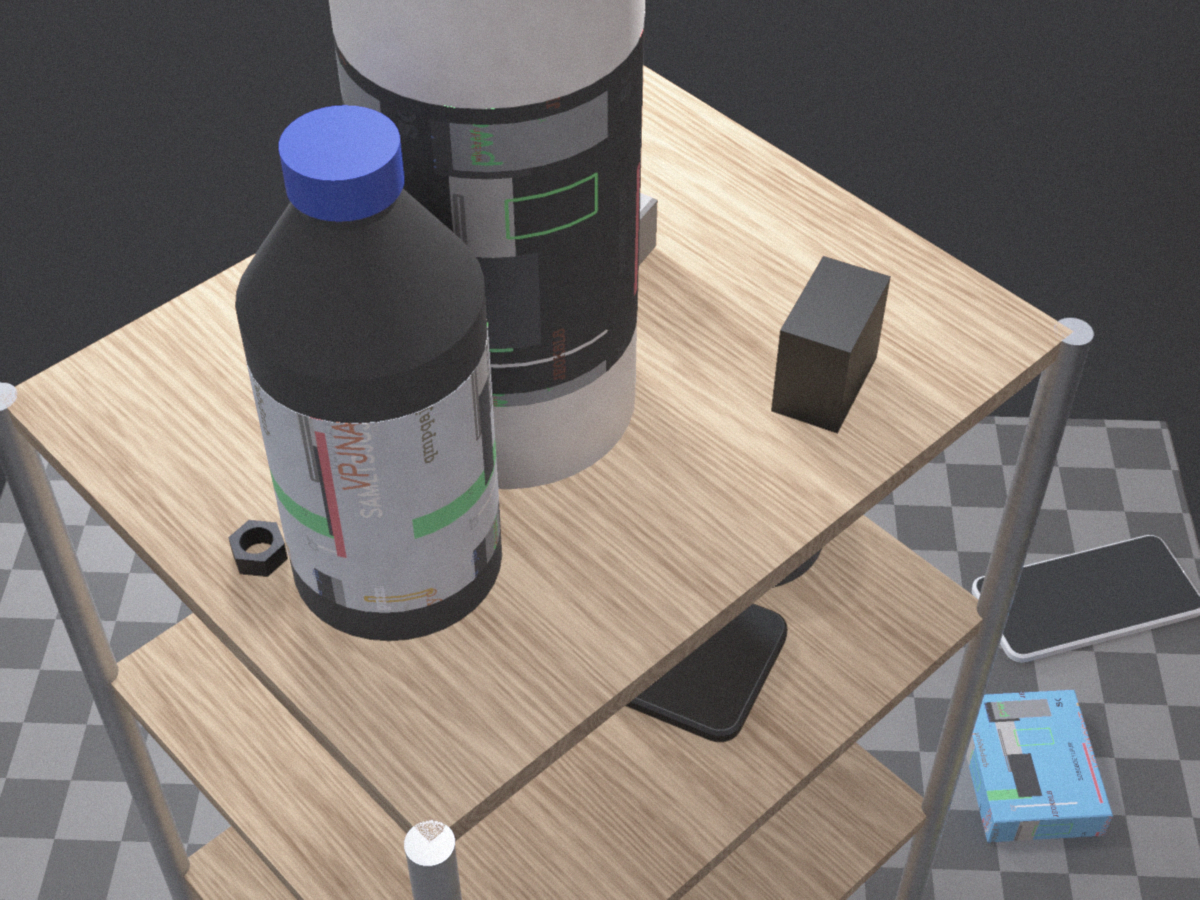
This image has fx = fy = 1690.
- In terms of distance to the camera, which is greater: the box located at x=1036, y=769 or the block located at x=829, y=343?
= box
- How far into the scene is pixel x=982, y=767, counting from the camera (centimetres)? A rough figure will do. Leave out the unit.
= 106
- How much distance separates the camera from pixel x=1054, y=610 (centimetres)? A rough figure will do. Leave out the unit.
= 116
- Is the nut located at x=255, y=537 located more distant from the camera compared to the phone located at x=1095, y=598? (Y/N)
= N
